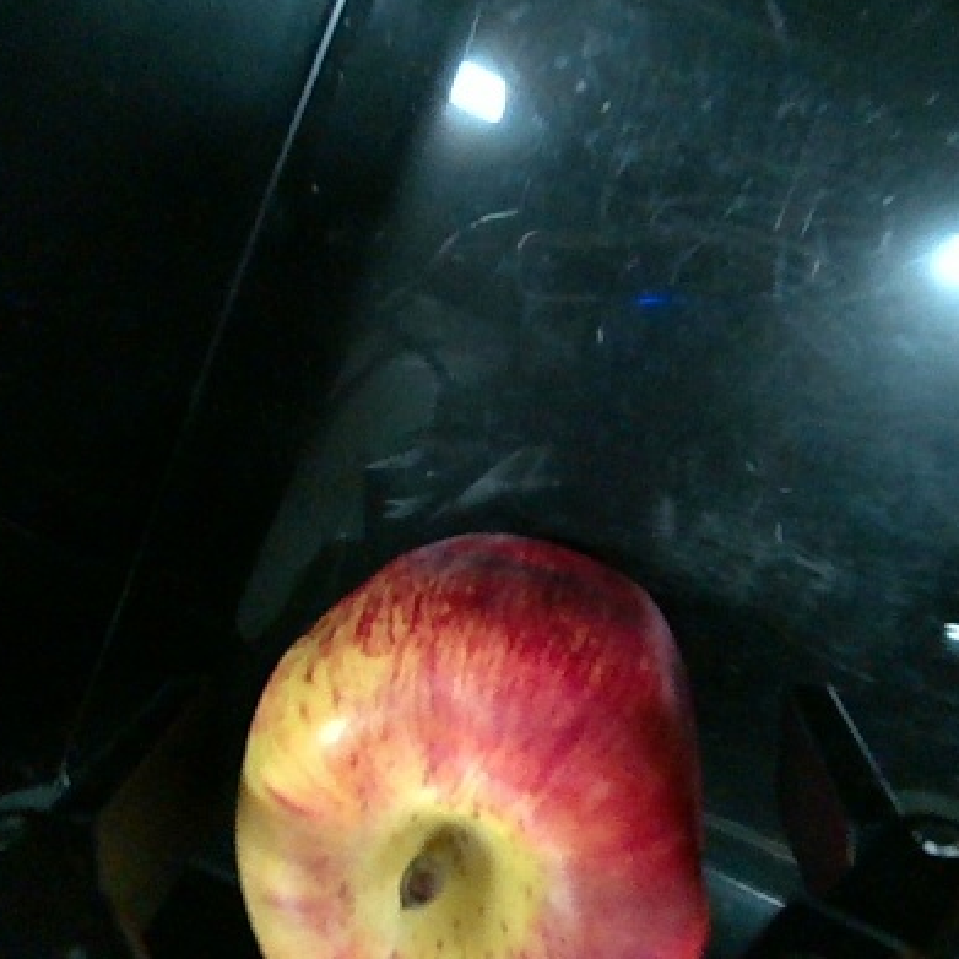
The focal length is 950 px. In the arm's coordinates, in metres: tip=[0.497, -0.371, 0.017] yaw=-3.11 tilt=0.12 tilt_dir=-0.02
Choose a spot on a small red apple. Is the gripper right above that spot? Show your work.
Small red apple: at (472, 756)
Going straight down, the gripper lands at: (500, 740)
Error right in the picture ~ 0.006 m (measured parallel to the ground, though from here the point appears left of the landing spot)
Error up in the picture ~ 0.020 m
Picture right, in the arm's axes = (cos(yaw), sin(yaw)) = (cos(-3.11), sin(-3.11)) = (-1.000, -0.032)
Picture up, in the arm's axes = (-sin(yaw), cos(yaw)) = (0.032, -1.000)
Move = error right * picture right + error up * picture up = 0.006 * (-1.000, -0.032) + 0.020 * (0.032, -1.000) = (-0.005, -0.020) m
Goal = tip + move = (0.497, -0.371) + (-0.005, -0.020) = (0.492, -0.391) m
Distance to move = sqrt((-0.005)**2 + (-0.020)**2) = 0.021 m
Lined up (within 0.02 m)? 0.021 >= 0.02, so no
